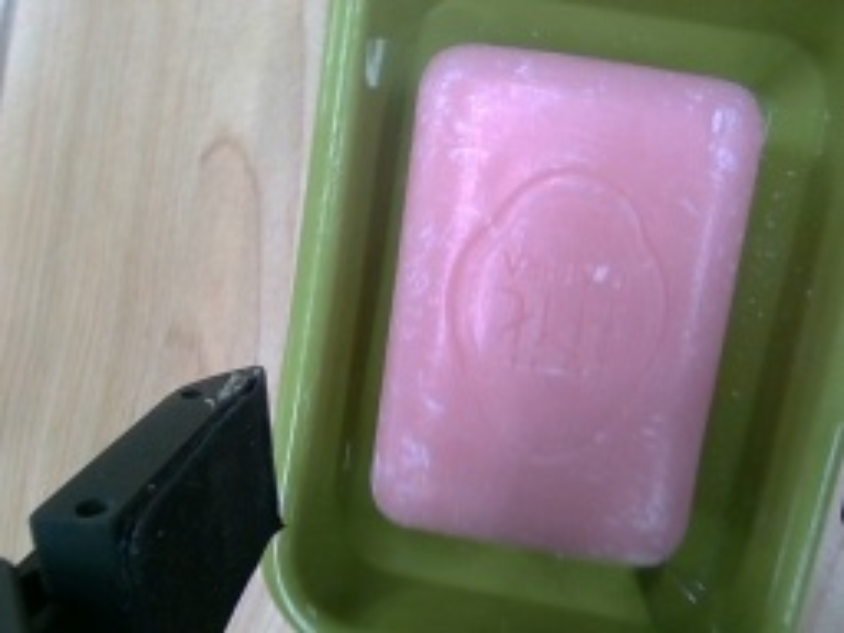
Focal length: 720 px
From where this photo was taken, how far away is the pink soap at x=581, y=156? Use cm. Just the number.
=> 10.0
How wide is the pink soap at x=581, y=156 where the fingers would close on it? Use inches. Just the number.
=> 1.9
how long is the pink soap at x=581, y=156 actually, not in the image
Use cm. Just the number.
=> 7.3
